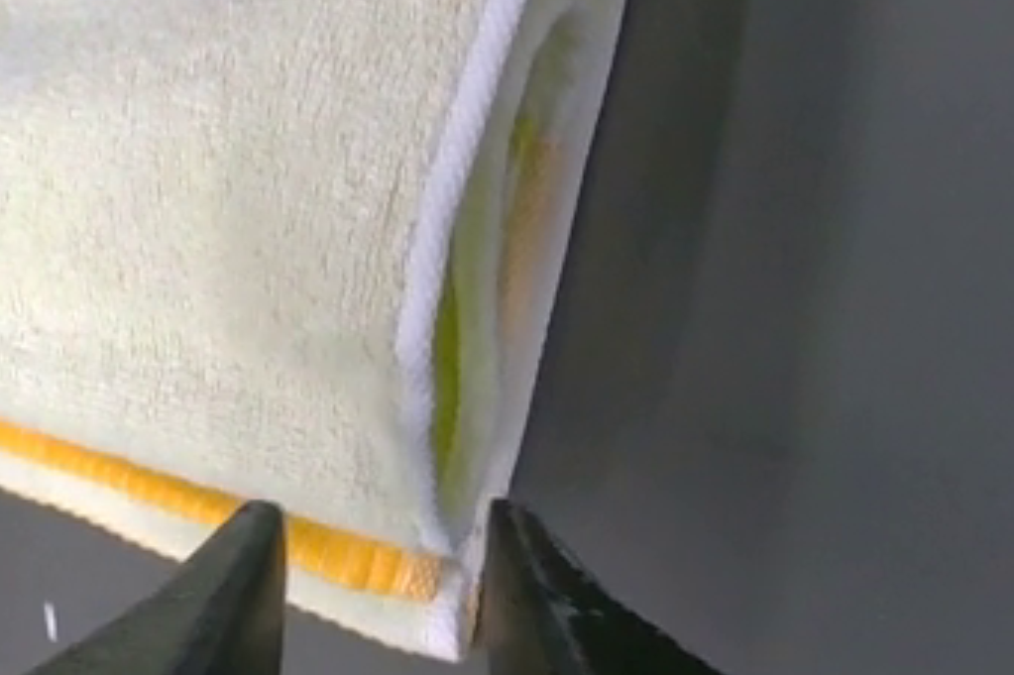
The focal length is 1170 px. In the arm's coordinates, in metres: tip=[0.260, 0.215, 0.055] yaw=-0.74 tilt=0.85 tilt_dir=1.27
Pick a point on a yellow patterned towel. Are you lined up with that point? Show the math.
Yellow patterned towel: at (78, 57)
Where the gripper would land if lowered straight down: (421, 505)
Gap right in the picture ~ -0.057 m
Gap up in the picture ~ 0.063 m
Picture right, in the arm's axes = (cos(yaw), sin(yaw)) = (cos(-0.74), sin(-0.74)) = (0.738, -0.674)
Picture up, in the arm's axes = (-sin(yaw), cos(yaw)) = (0.674, 0.738)
Move = gap right * picture right + gap up * picture up = -0.057 * (0.738, -0.674) + 0.063 * (0.674, 0.738) = (0.000, 0.085) m
Target = tip + move = (0.260, 0.215) + (0.000, 0.085) = (0.260, 0.300) m
Length of the move = sqrt(0.000**2 + 0.085**2) = 0.085 m
Lined up (within 0.02 m)? 0.085 >= 0.02, so no
